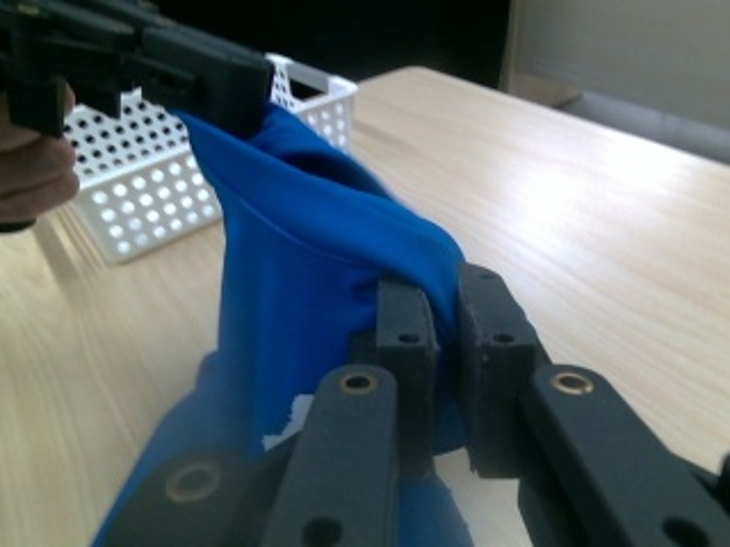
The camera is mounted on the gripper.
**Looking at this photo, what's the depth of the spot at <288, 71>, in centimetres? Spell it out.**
fifty-two centimetres

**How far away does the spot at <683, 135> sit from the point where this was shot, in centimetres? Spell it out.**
one hundred forty-seven centimetres

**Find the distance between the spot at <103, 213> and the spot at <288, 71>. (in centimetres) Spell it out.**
twenty-five centimetres

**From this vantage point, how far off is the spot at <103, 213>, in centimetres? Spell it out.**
thirty-seven centimetres

